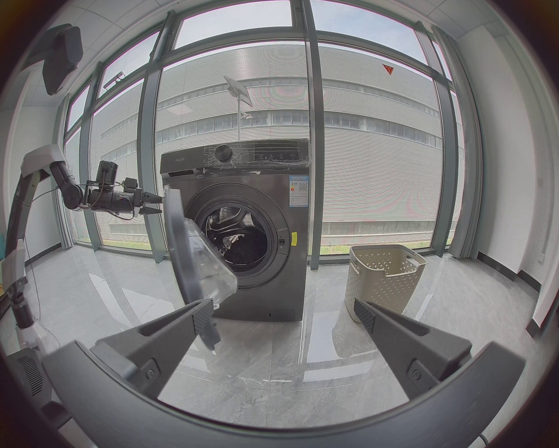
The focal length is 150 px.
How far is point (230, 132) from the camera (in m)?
1.044
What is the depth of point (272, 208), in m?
0.532
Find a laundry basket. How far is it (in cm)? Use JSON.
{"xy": [385, 274], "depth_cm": 54.4}
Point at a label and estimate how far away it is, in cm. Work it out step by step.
Pixel: (297, 182)
Edges: (299, 175), (299, 206)
Size in the image = 206 − 175 = 31 px
Physical size ≈ 10.8 cm
Distance = focal length × physical size ÷ size in the image = 150 × 10.8 ÷ 31 = 52.3 cm
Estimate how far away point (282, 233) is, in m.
0.558
